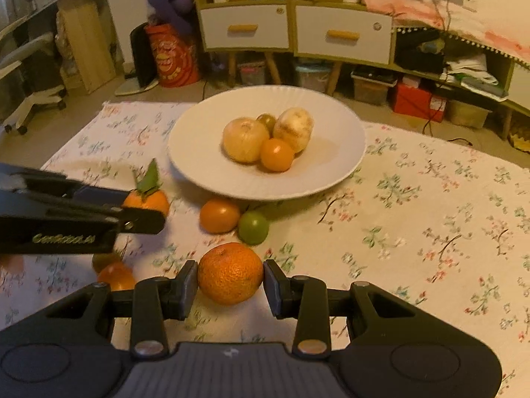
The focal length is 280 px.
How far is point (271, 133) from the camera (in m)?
0.311
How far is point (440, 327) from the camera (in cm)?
5.2
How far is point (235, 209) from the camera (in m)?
0.239
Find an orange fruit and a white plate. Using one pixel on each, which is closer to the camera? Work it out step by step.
Orange fruit: pixel (231, 271), depth: about 13.1 cm
White plate: pixel (334, 151), depth: about 26.8 cm
Depths: 13.1 < 26.8
Closer to the camera: orange fruit
